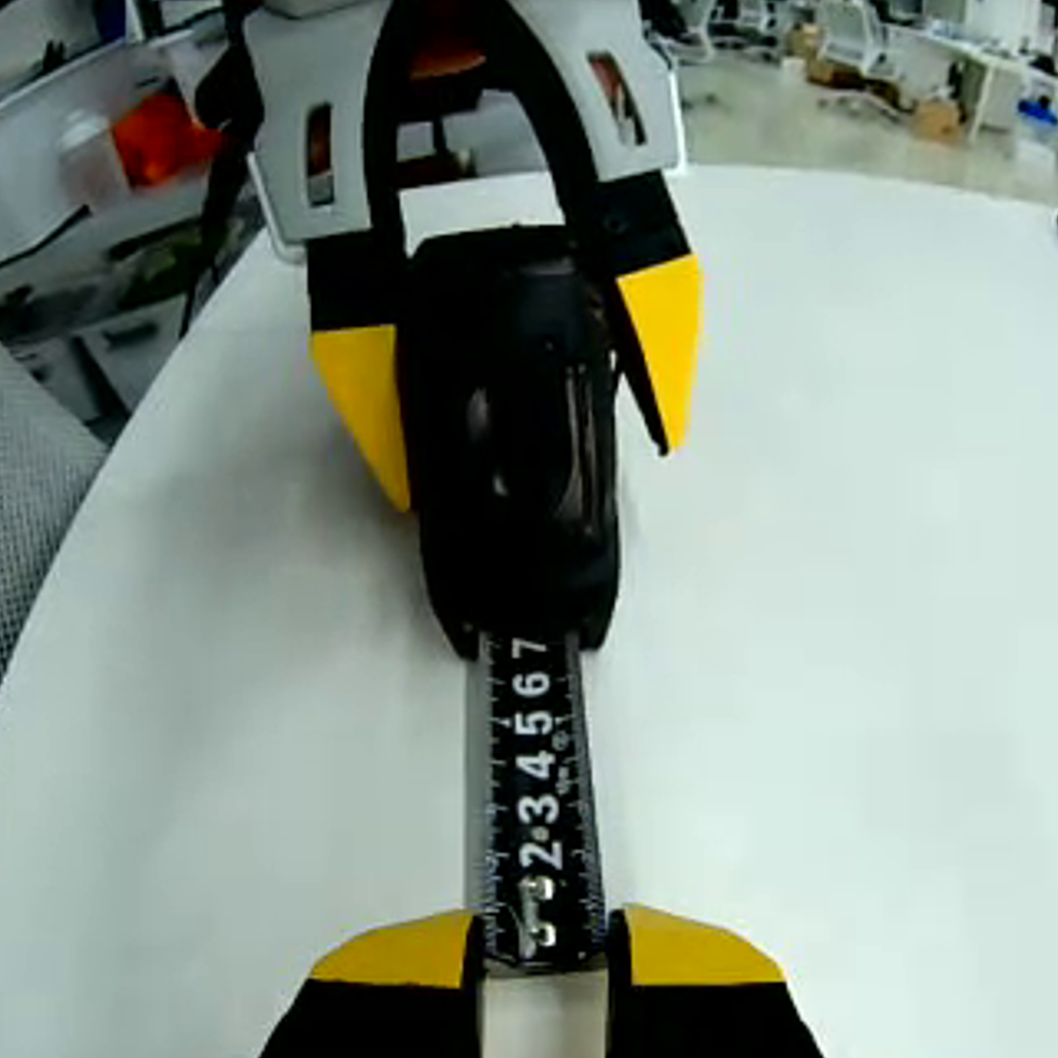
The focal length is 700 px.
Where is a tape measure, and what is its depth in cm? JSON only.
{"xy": [543, 884], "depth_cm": 12.2}
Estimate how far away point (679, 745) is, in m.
0.155
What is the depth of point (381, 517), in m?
0.213
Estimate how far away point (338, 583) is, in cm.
19.6
